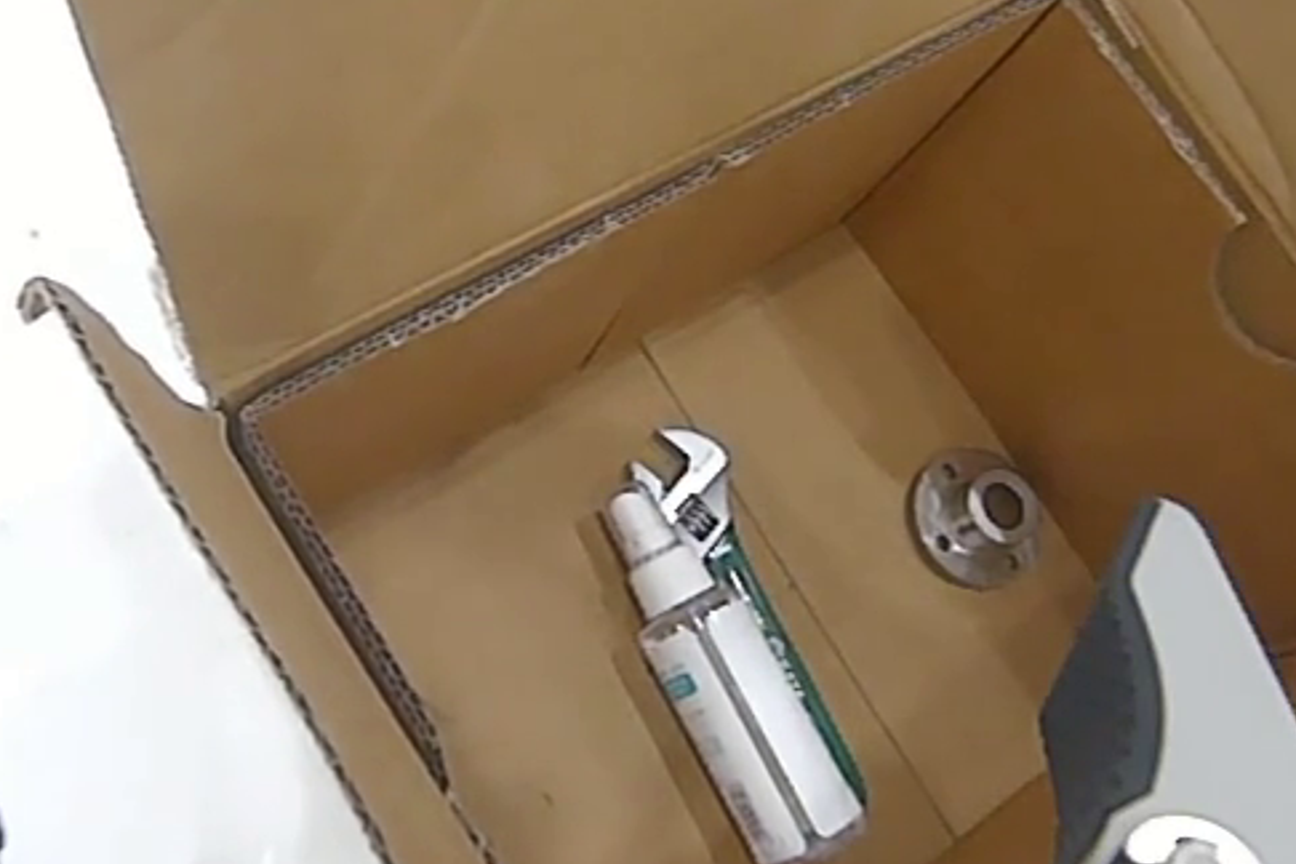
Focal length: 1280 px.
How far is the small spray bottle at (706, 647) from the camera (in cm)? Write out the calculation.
Real size ≈ 13.9 cm
Endpoints: (619, 492), (822, 855)
Size in pixels = √((822 − 619)² + (855 − 492)²) = 416 px
Distance from the camera = focal length × real size / size in pixels = 1280 × 13.9 / 416 = 42.8 cm
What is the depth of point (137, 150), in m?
0.24
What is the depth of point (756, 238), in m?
0.46
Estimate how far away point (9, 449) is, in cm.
43.5
